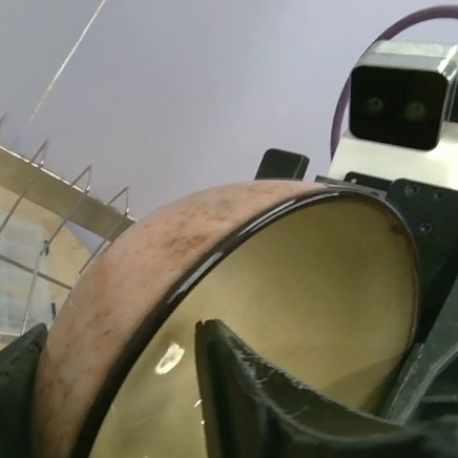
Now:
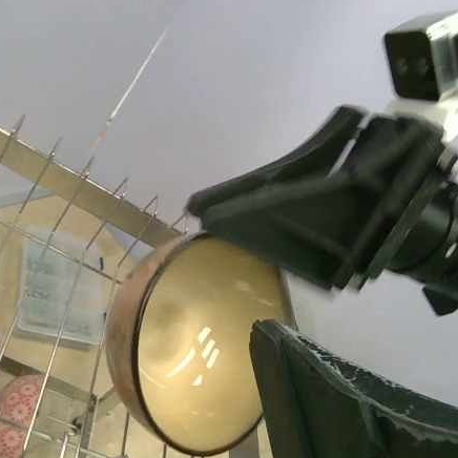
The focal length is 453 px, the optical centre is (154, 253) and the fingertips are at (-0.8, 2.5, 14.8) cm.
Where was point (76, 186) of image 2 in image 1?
[28, 176]
